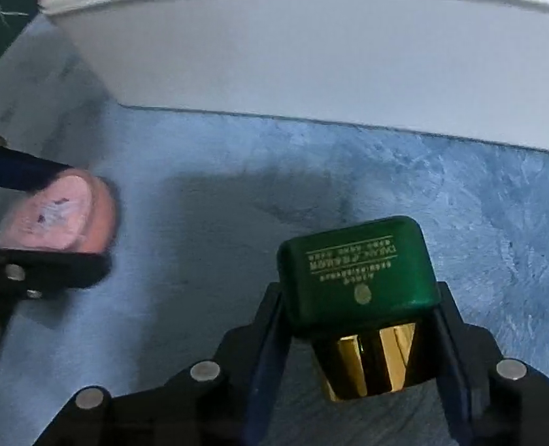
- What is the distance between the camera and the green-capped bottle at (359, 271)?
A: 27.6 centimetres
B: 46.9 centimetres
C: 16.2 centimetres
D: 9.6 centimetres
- D
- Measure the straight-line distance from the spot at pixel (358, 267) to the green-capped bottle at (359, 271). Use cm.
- 0.1 centimetres
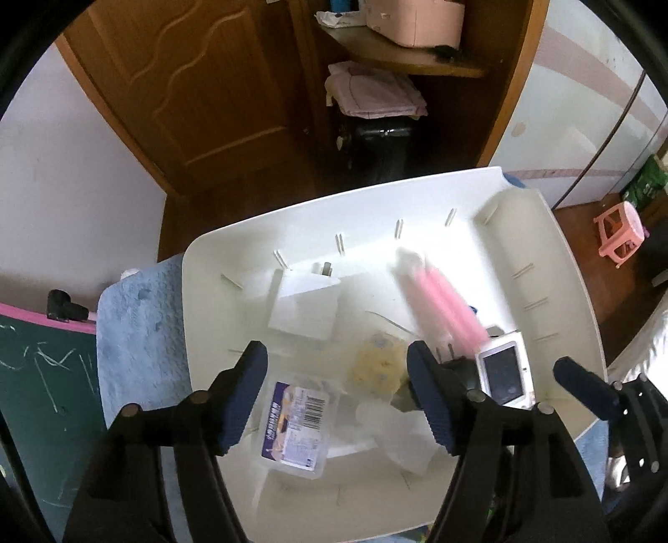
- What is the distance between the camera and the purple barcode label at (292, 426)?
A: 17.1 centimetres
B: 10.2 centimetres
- A
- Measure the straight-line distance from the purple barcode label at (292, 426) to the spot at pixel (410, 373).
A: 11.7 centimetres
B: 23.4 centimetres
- A
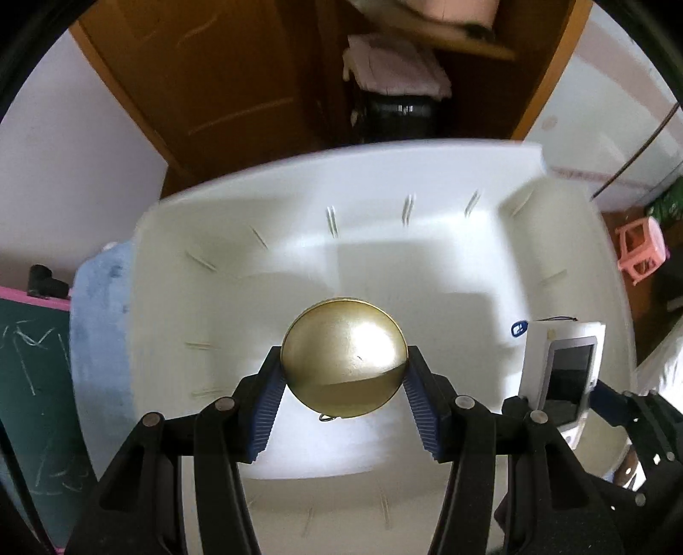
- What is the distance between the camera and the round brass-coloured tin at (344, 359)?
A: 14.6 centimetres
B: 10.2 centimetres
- B
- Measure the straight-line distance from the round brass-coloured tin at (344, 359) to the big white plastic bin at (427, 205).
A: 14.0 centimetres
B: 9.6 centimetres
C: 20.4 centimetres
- A
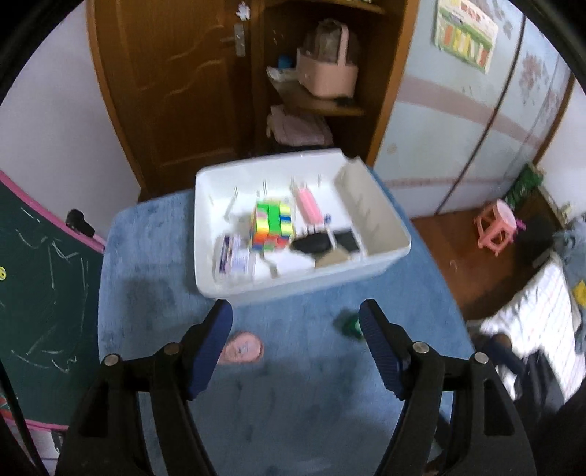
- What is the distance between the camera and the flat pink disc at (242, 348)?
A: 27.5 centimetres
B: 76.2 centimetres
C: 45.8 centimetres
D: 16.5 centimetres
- A
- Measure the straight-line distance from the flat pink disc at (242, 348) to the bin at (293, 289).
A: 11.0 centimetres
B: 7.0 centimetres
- A
